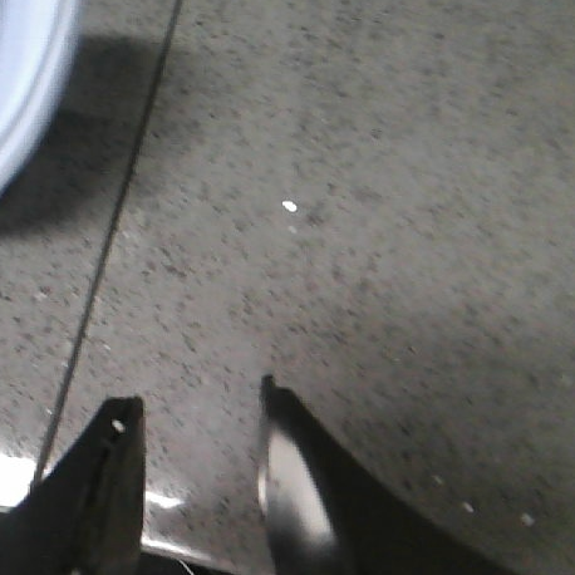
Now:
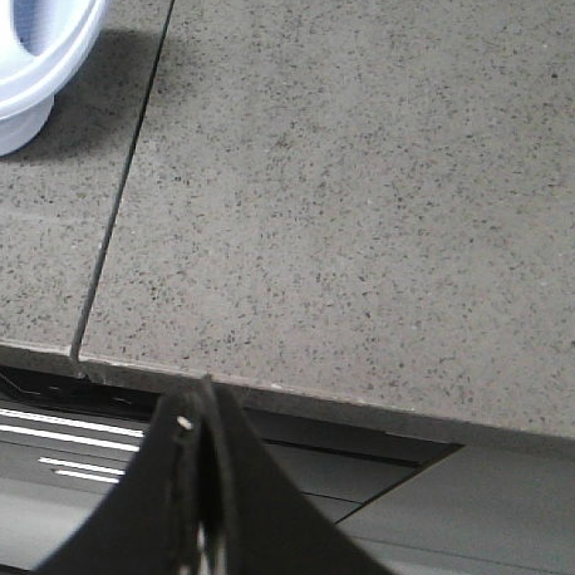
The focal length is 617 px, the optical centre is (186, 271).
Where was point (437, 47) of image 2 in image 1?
[556, 62]
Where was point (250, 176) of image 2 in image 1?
[266, 268]
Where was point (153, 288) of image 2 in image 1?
hidden
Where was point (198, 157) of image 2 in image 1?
[200, 237]
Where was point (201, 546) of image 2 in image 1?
on the gripper
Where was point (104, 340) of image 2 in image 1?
hidden
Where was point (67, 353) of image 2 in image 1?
hidden
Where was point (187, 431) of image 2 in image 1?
on the gripper
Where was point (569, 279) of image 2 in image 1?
out of view
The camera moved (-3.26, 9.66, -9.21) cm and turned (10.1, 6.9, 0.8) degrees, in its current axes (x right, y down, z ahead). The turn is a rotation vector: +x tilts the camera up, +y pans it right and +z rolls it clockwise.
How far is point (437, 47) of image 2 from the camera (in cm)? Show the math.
Match in image 1: (556, 62)
Lens distortion: small
Without the rotation = (556, 62) rotated by (-10.1, -6.9, -0.8) degrees = (447, 182)
Disparity in y = 182 − 47 = 135 px
Pixels from centre = 182 − 271 = -89 px
Depth = (focal length × move down − pixels from centre × move ahead) / disparity = (617 × 9.66 − (-89) × (-9.21)) / 135 = (5960.22 − 819.69) / 135 = 5140.53 / 135 = 38.1 cm
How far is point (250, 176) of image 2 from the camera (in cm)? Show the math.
Match in image 1: (266, 268)
Lens distortion: small
Without the rotation = (266, 268) rotated by (-10.1, -6.9, -0.8) degrees = (192, 377)
Disparity in y = 377 − 176 = 201 px
Pixels from centre = 377 − 271 = 106 px
Depth = (focal length × move down − pixels from centre × move ahead) / disparity = (617 × 9.66 − 106 × (-9.21)) / 201 = (5960.22 − (-976.26)) / 201 = 6936.48 / 201 = 34.5 cm
